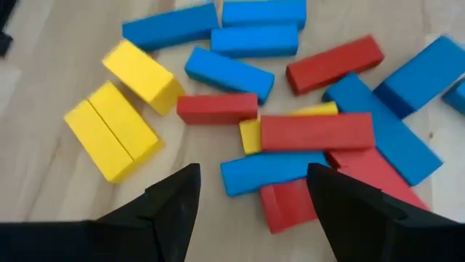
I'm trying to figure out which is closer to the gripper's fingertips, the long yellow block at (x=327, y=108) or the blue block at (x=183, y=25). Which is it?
the long yellow block
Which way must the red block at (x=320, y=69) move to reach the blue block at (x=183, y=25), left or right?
left
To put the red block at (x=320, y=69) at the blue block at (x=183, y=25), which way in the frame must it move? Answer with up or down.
up
